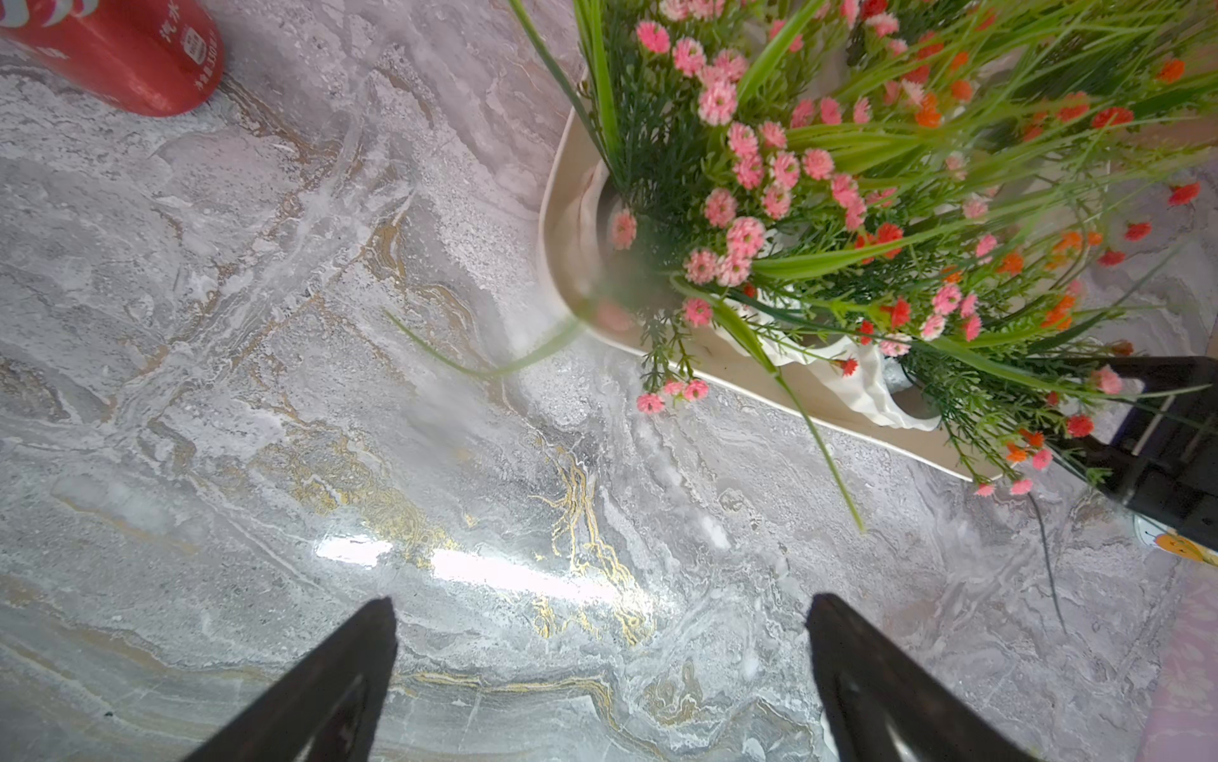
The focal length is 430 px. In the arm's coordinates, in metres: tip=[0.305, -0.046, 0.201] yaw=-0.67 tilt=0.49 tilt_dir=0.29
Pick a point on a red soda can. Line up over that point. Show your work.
Red soda can: pixel (125, 53)
Going straight down, the gripper lands at: (518, 436)
Error right in the image: about -0.156 m
Error up in the image: about 0.163 m
Image right, in the arm's axes = (cos(yaw), sin(yaw)) = (cos(-0.67), sin(-0.67)) = (0.784, -0.621)
Image up, in the arm's axes = (-sin(yaw), cos(yaw)) = (0.621, 0.784)
Move = error right * image right + error up * image up = -0.156 * (0.784, -0.621) + 0.163 * (0.621, 0.784) = (-0.021, 0.225) m
New position = tip + move = (0.305, -0.046) + (-0.021, 0.225) = (0.284, 0.179) m
Length of the move = sqrt((-0.021)^2 + 0.225^2) = 0.226 m
Lined up already (within 0.02 m)? 0.226 >= 0.02, so no
